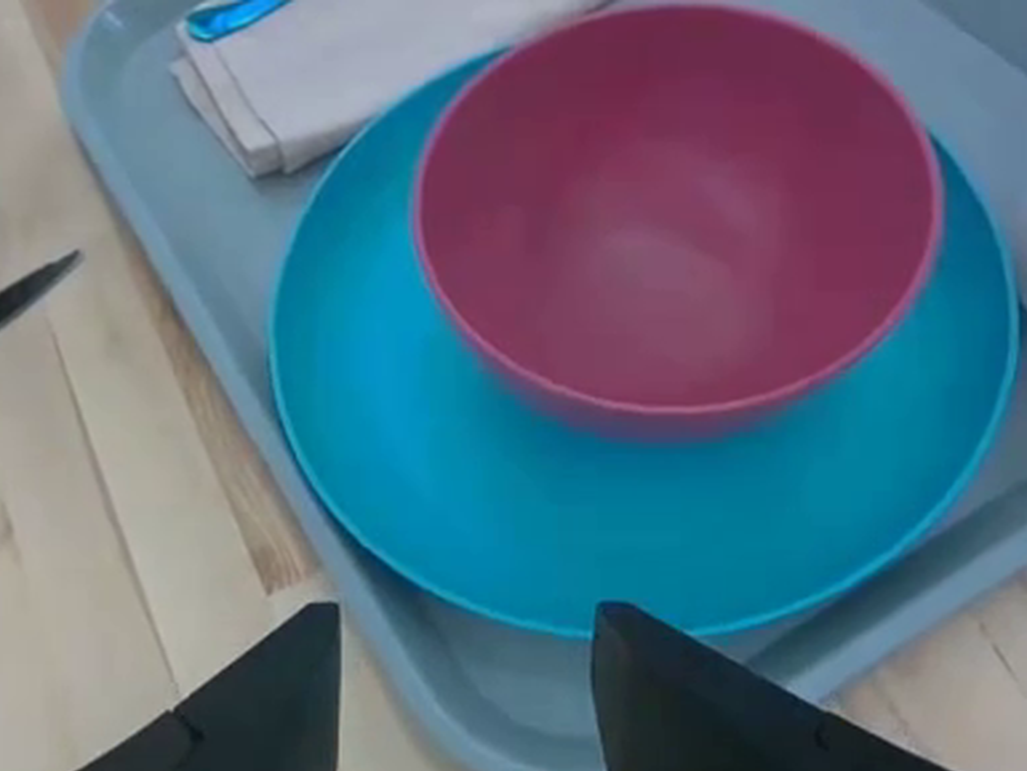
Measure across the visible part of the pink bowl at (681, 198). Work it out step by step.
Real size ≈ 14.9 cm
Edge pixels: (463, 332), (891, 91)
Size in the image = √((891 - 463)² + (332 - 91)²) = 491 px
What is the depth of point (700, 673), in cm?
8.4
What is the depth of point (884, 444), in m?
0.294
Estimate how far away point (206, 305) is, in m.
0.361
